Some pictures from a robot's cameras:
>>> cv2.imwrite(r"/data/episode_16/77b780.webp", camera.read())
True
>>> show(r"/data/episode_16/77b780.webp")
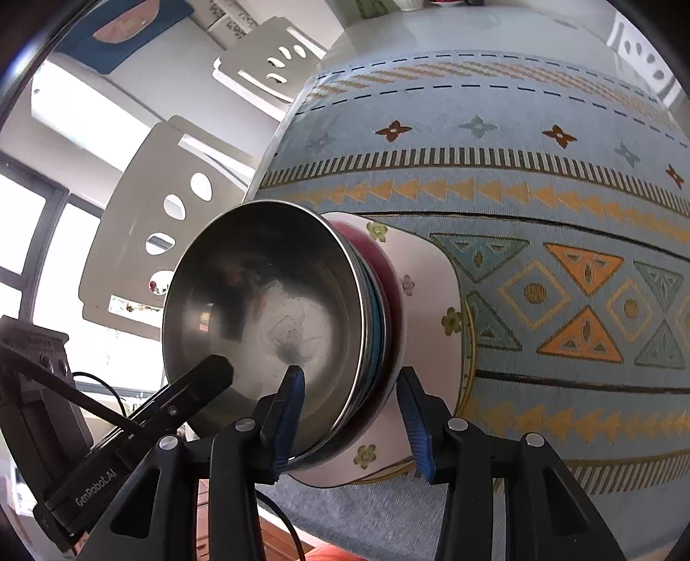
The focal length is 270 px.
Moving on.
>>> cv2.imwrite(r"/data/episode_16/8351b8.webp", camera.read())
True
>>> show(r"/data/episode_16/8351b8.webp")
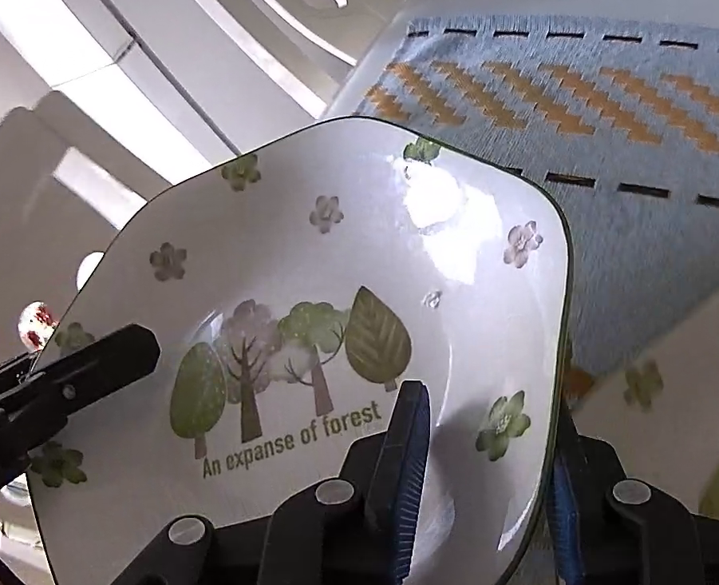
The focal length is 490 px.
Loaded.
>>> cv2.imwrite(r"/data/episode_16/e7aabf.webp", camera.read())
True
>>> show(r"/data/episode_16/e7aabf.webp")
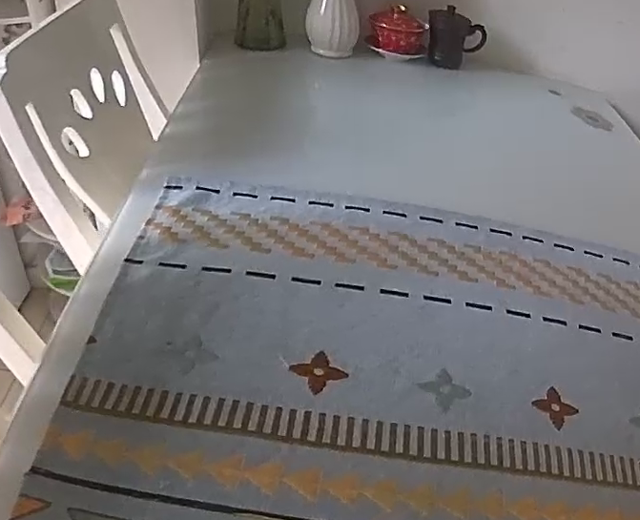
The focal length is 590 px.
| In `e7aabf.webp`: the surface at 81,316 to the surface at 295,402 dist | 19.4cm |
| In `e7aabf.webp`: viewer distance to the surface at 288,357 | 44.8cm |
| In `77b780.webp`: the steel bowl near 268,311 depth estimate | 15.2cm |
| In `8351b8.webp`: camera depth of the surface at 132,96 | 80.1cm |
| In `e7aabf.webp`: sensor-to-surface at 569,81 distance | 108.9cm |
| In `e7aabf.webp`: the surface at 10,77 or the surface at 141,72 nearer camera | the surface at 10,77 |
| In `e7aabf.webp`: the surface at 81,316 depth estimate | 45.6cm |
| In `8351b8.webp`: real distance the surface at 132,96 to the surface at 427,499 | 91.8cm |
